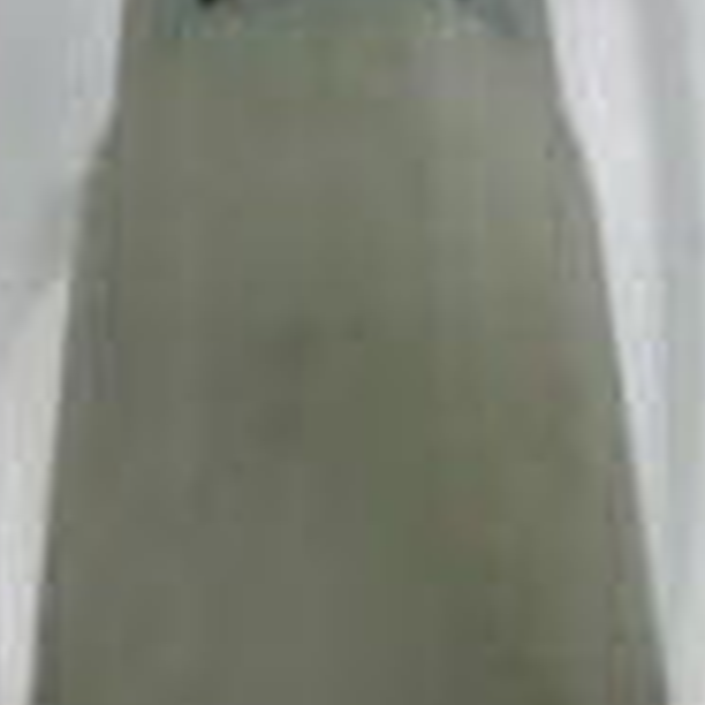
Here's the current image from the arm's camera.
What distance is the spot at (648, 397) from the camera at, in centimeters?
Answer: 19.7 cm
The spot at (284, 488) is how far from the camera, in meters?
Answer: 0.071 m
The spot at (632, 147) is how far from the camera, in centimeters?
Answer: 19.1 cm
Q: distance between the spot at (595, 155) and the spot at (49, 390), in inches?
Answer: 3.4 in
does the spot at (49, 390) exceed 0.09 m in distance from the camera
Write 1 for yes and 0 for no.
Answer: 1
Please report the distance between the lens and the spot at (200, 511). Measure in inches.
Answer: 2.8 in
